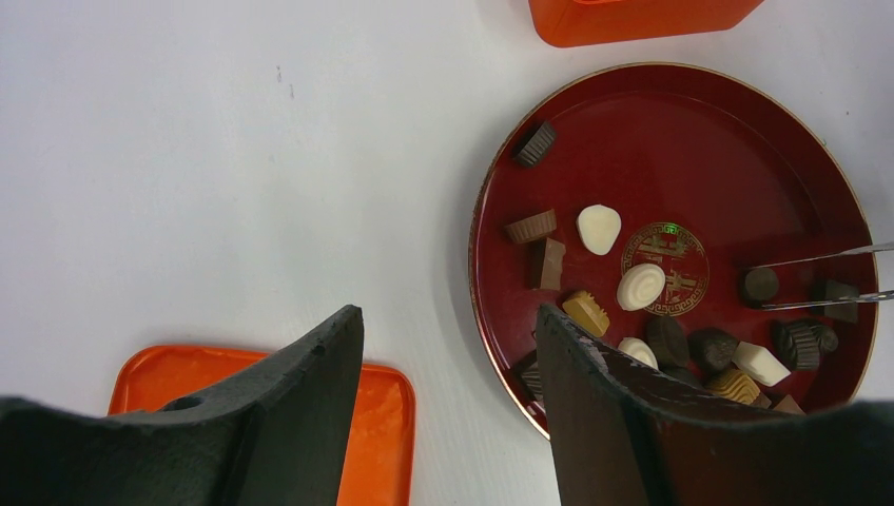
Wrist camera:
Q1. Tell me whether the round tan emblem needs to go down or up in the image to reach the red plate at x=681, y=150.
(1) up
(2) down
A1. (1) up

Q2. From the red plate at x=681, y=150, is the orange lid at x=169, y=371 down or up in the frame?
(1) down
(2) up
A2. (1) down

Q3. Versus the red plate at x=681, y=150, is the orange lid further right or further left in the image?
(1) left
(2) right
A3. (1) left

